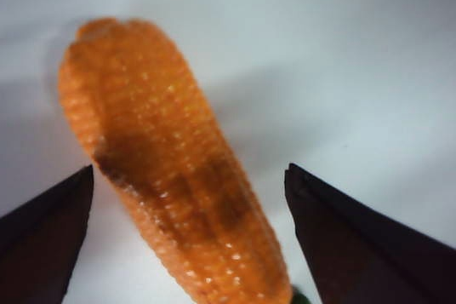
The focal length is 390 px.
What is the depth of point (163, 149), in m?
0.133
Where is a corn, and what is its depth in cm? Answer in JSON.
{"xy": [168, 169], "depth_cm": 13.2}
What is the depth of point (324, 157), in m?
0.193
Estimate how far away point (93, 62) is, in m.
0.133
